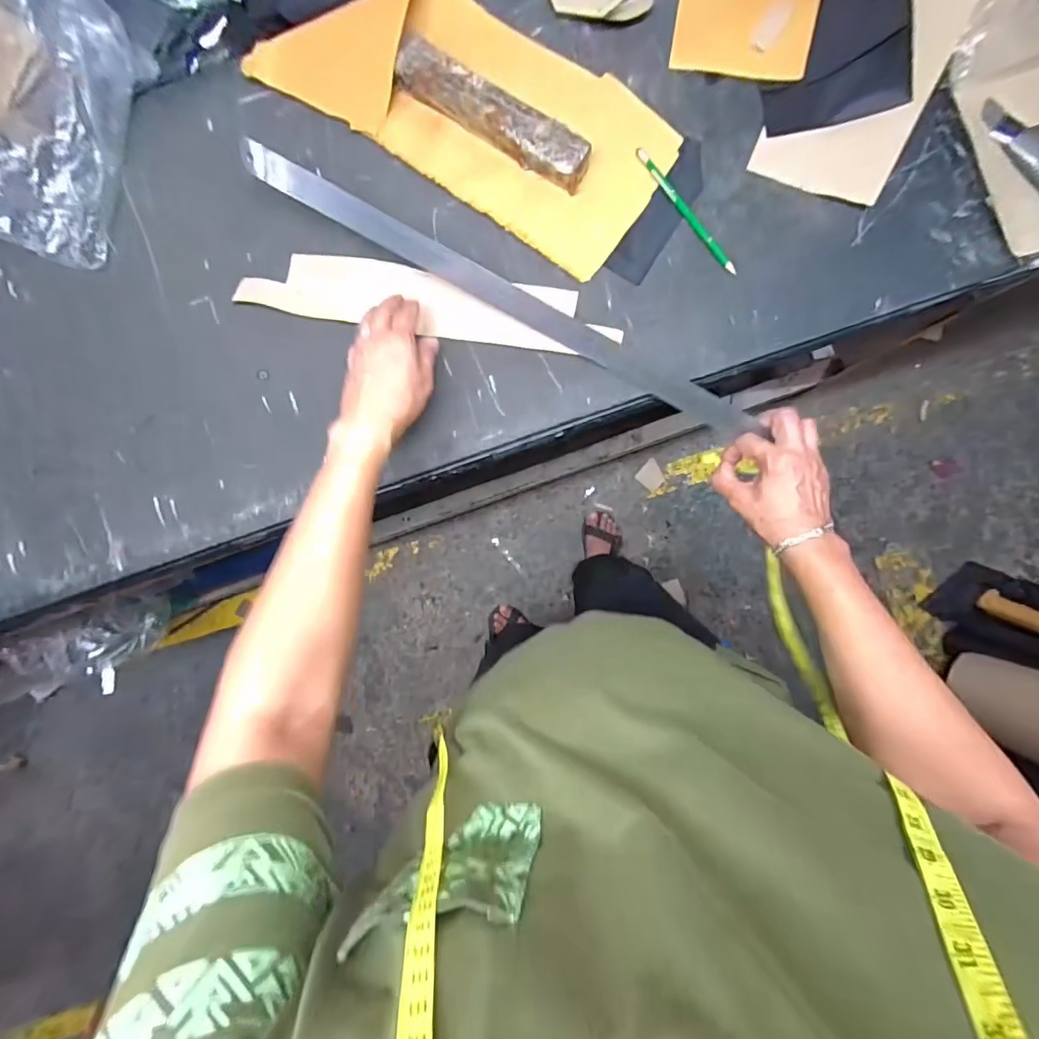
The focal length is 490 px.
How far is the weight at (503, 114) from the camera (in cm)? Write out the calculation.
Edge pixels: (396, 54), (586, 171)
Physical span parallel to the image plane ≈ 23.2 cm
Span in the image = √((586 − 396)² + (171 − 54)²) = 223 px
Distance = focal length × physical span ÷ span in the image = 490 × 23.2 ÷ 223 = 51.0 cm
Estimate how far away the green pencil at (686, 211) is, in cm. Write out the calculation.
Edge pixels: (637, 149), (735, 274)
Physical span parallel to the image plane ≈ 16.6 cm
Span in the image = √((735 − 637)² + (274 − 149)²) = 159 px
Distance = focal length × physical span ÷ span in the image = 490 × 16.6 ÷ 159 = 51.2 cm
